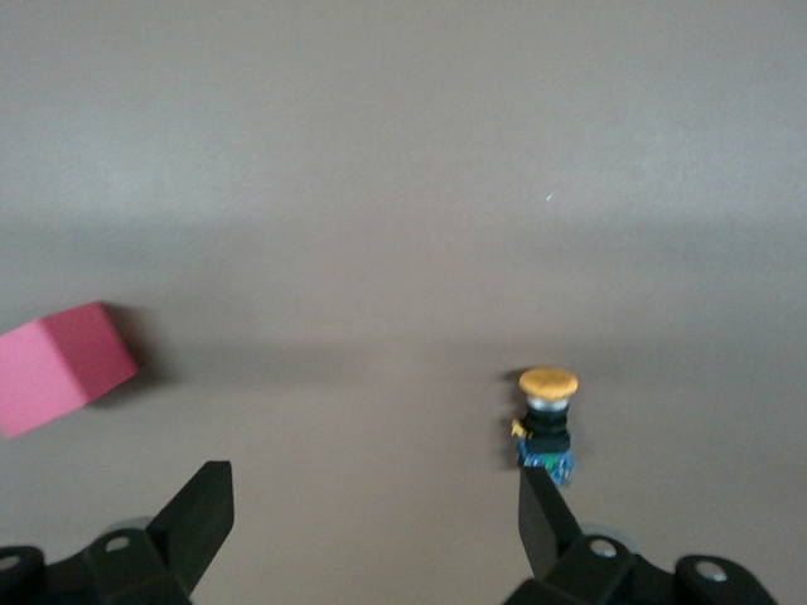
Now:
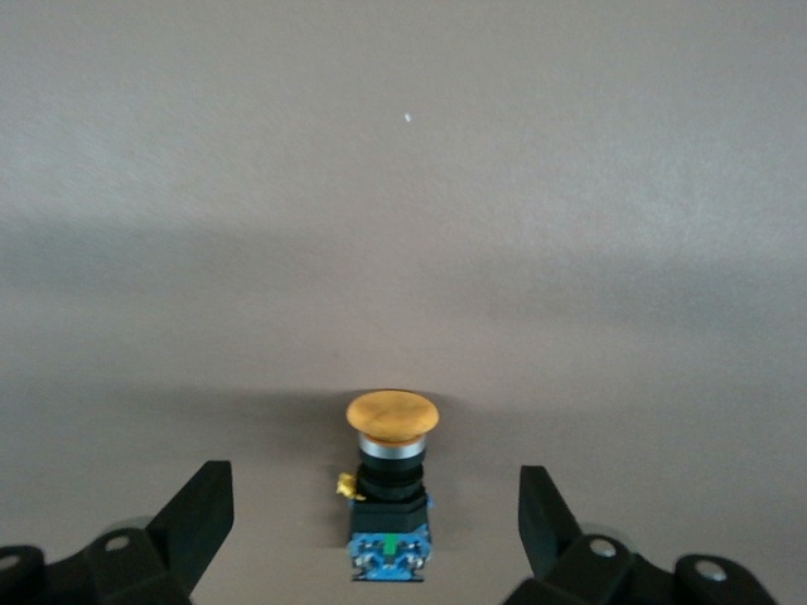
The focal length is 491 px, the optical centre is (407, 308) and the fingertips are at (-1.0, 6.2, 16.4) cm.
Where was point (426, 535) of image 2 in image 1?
[571, 456]
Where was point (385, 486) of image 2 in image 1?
[546, 425]
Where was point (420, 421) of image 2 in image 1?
[566, 387]
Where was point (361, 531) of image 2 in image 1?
[532, 452]
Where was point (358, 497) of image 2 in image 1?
[529, 433]
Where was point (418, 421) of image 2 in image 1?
[565, 387]
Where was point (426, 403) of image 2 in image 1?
[569, 376]
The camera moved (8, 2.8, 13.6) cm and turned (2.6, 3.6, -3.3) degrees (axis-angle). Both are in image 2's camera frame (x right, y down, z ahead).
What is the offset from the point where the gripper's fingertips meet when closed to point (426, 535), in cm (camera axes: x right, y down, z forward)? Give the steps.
In image 1: (571, 456)
Lens distortion: small
Without the rotation = (571, 456) rotated by (-2.6, -3.6, 3.3) degrees = (530, 486)
Disparity in x = 530 - 426 = 104 px
Pixels from centre = 530 - 407 = 123 px
Depth = (focal length * move right - pixels from centre * move ahead) / disparity = (491 * 8 - 123 * 13.6) / 104 = (3928 - 1672.8) / 104 = 2255.2 / 104 = 21.7 cm
Right of the camera = (x - centre x) * depth / focal length = (426 - 407) * 21.7 / 491 = 0.8 cm
Down from the camera = (y - centre y) * depth / focal length = (535 - 308) * 21.7 / 491 = 10.0 cm
Offset = (right, down, depth) - fingertips = (0.8, 10.0, 21.7) - (-1.0, 6.2, 16.4) = (1.8, 3.8, 5.3) cm
If I closed now, would that point be between the fingertips? no
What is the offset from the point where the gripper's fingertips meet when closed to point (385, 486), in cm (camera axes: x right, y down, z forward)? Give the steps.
In image 1: (546, 425)
Lens distortion: small
Without the rotation = (546, 425) rotated by (-2.6, -3.6, 3.3) degrees = (507, 454)
Disparity in x = 507 - 385 = 122 px
Pixels from centre = 507 - 407 = 100 px
Depth = (focal length * move right - pixels from centre * move ahead) / disparity = (491 * 8 - 100 * 13.6) / 122 = (3928 - 1360) / 122 = 2568 / 122 = 21.0 cm
Right of the camera = (x - centre x) * depth / focal length = (385 - 407) * 21.0 / 491 = -0.9 cm
Down from the camera = (y - centre y) * depth / focal length = (486 - 308) * 21.0 / 491 = 7.6 cm
Offset = (right, down, depth) - fingertips = (-0.9, 7.6, 21.0) - (-1.0, 6.2, 16.4) = (0.1, 1.4, 4.6) cm
If I closed now, would that point be between the fingertips? no
